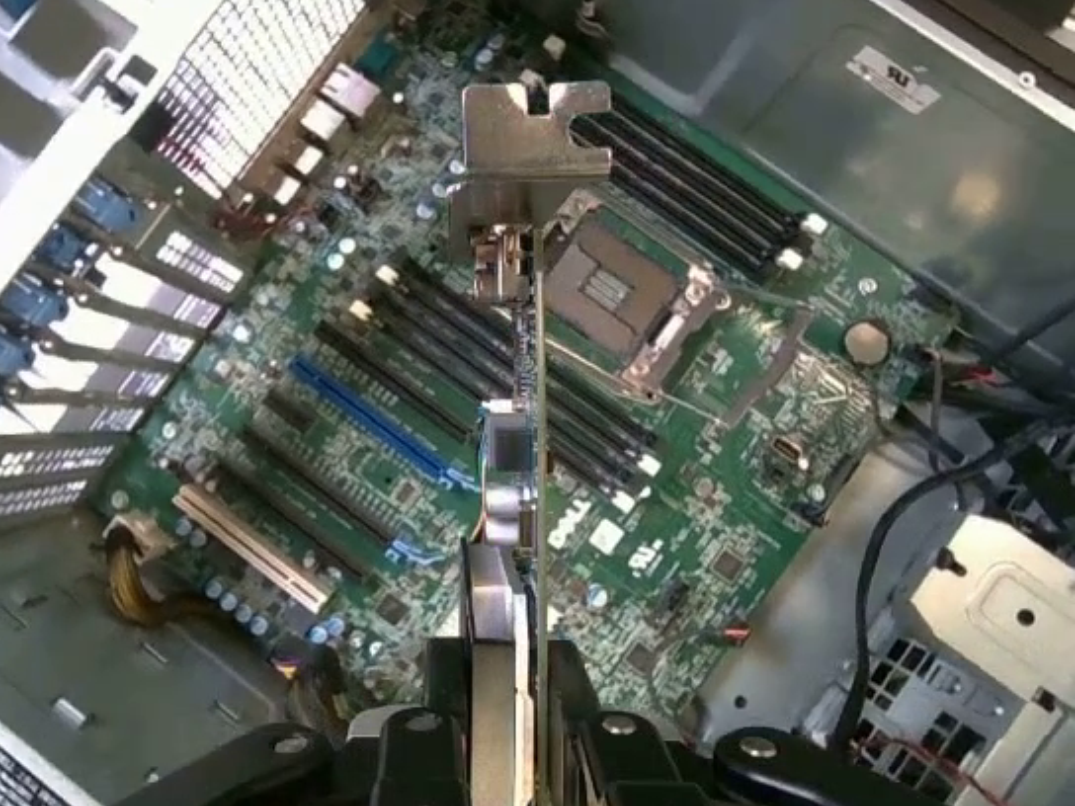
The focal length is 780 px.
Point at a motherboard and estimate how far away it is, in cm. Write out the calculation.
Pixel: (740, 344)
Endpoints: (263, 246), (775, 581)
Span in pixels = √((775 − 263)² + (581 − 246)²) = 612 px
Physical span ≈ 28.9 cm
Depth = focal length × physical span ÷ span in pixels = 780 × 28.9 ÷ 612 = 36.8 cm
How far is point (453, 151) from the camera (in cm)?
38.1
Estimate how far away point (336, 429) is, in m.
0.374
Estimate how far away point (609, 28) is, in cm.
36.0
